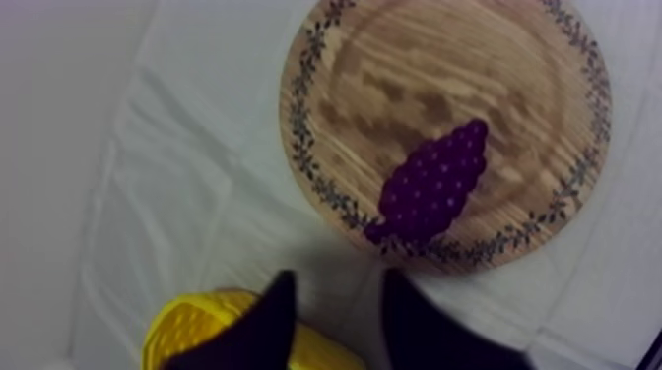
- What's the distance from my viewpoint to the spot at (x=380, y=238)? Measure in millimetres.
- It's roughly 376 mm from the lens.
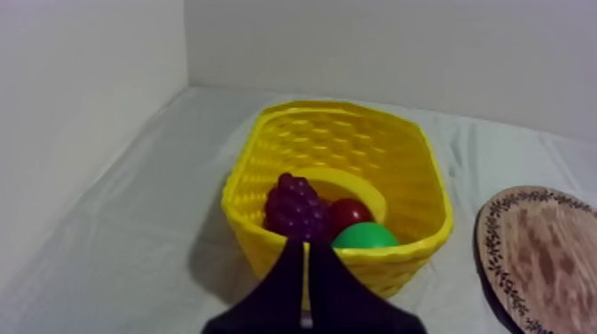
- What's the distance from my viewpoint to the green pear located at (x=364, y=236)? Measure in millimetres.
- It's roughly 299 mm from the lens.
